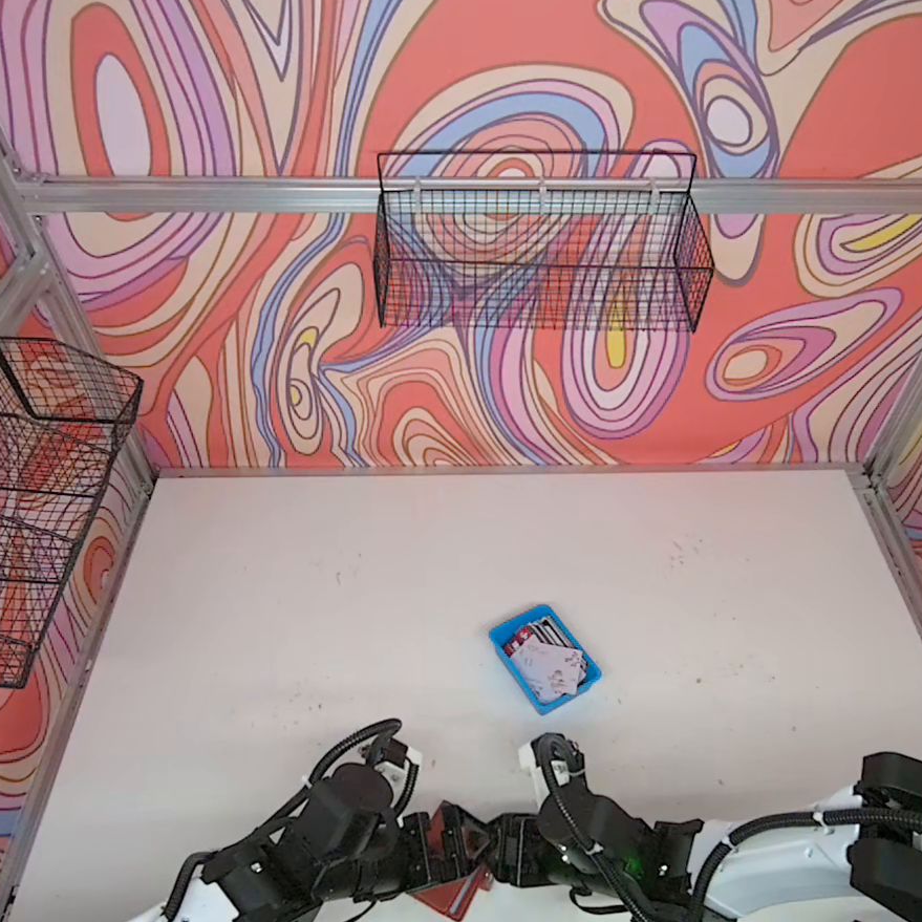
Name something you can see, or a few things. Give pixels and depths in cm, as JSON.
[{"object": "blue plastic tray", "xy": [500, 637], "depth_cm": 100.7}, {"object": "white VIP card", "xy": [555, 671], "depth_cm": 95.5}, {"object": "stack of cards in tray", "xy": [542, 637], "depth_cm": 99.2}]
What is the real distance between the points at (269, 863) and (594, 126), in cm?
85.7
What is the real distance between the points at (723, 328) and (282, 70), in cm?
65.5
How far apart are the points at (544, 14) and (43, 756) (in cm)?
105.5
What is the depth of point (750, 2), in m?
0.81
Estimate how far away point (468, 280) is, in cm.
104.4
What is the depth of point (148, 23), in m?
0.81
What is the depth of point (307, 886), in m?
0.63
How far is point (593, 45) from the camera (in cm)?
83.2
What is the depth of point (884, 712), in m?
0.97
